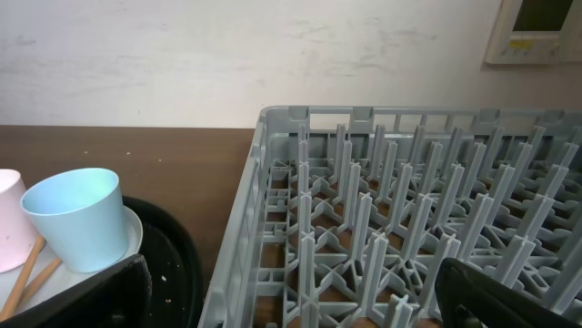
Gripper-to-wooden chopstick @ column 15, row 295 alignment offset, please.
Left by 22.9 centimetres, then down by 13.1 centimetres
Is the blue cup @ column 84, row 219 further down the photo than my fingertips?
No
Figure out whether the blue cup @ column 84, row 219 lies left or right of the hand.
Left
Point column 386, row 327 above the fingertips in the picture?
No
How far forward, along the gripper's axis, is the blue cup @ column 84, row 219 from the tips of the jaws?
13.6 centimetres
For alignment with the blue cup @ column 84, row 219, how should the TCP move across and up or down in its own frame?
Left by 17.7 centimetres, then down by 7.7 centimetres
